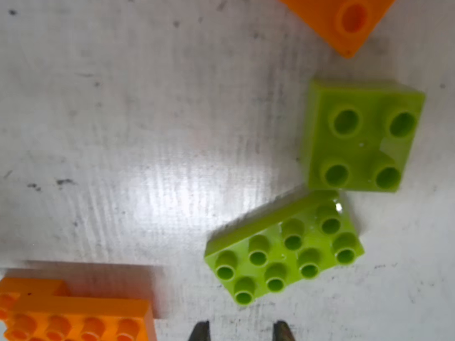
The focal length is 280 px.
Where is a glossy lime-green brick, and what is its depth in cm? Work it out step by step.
Location: (299, 241)
Edges: (266, 215), (297, 281)
Span in pixels = sqrt((297 - 266)^2 + (281 - 215)^2) = 73 px
True span: about 3.4 cm
Depth = focal length * true span / span in pixels = 280 * 3.4 / 73 = 13.0 cm
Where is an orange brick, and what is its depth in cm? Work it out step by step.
Location: (66, 328)
Edges: (1, 320), (153, 325)
Span in pixels = sqrt((153 - 1)^2 + (325 - 320)^2) = 152 px
True span: about 7.3 cm
Depth = focal length * true span / span in pixels = 280 * 7.3 / 152 = 13.4 cm
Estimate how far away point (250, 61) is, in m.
0.103
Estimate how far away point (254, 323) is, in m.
0.162
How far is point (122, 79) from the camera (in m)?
0.106
